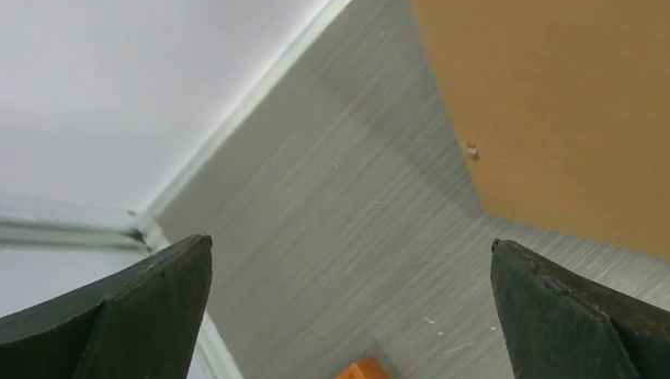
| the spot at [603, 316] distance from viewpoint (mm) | 80 |
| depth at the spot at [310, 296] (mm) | 578 |
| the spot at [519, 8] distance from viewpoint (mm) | 264 |
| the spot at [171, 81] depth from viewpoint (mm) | 598 |
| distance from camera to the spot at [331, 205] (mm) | 583 |
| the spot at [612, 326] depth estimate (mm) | 76 |
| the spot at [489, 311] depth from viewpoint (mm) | 476 |
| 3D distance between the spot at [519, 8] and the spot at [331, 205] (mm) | 358 |
